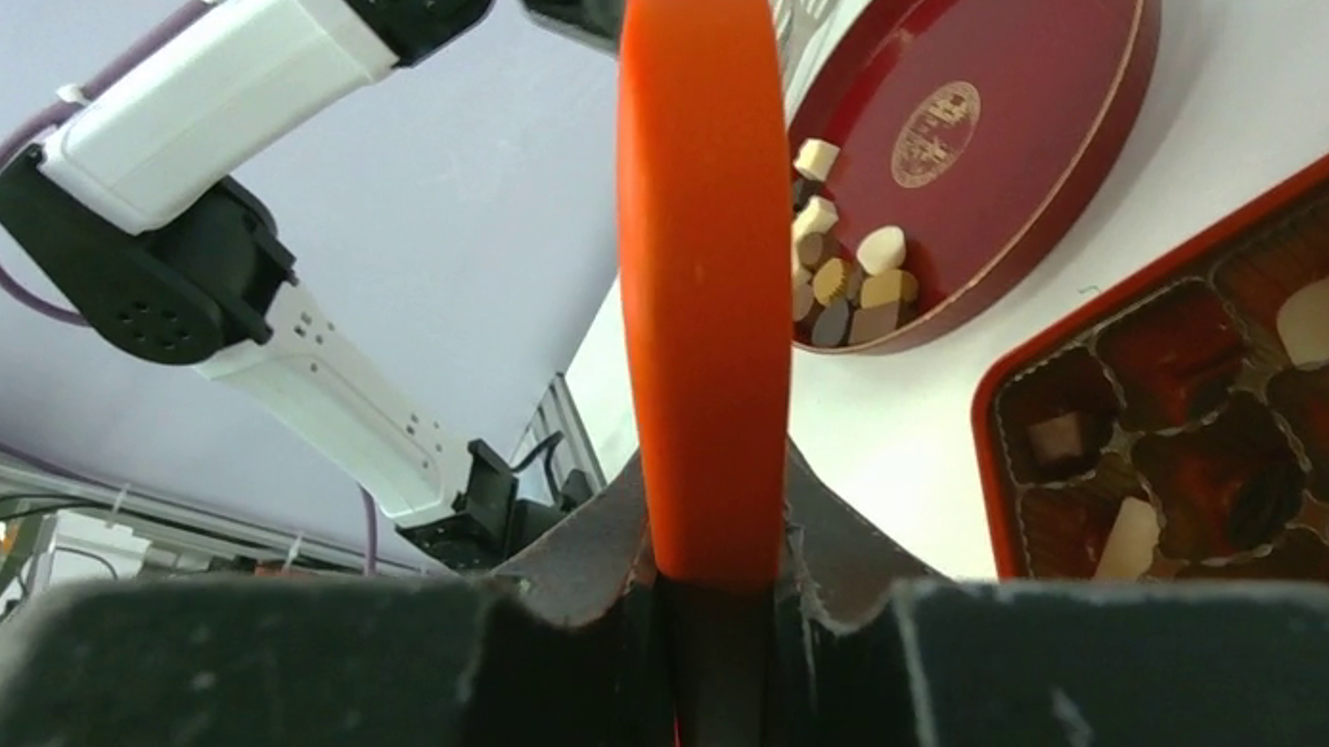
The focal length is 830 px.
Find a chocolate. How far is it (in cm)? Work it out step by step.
Pixel: (1264, 508)
Endpoints: (1228, 541), (1300, 469)
Size in pixels = sqrt((1300 - 1228)**2 + (541 - 469)**2) = 102 px
Actual size ~ 2.7 cm
Distance from the camera = focal length * actual size / size in pixels = 830 * 2.7 / 102 = 22.0 cm
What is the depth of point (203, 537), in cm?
84.8
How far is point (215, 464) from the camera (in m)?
0.867
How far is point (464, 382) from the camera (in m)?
0.935
